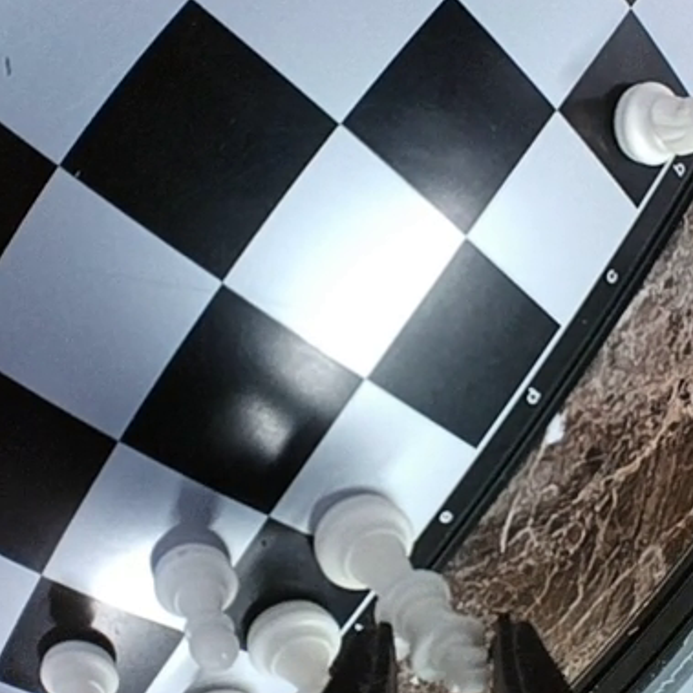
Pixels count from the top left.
### Would the hand remain short of the chessboard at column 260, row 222 following a 7 centimetres forward move along its axis?
[a] No
[b] Yes
[a] No

### Is the gripper more to the left than the chessboard is?
[a] Yes
[b] No
[b] No

### Need the vertical delta between the gripper's pointing axis and the chessboard in tool coordinates.
[a] 6.2 centimetres up
[b] 6.2 centimetres down
[a] 6.2 centimetres up

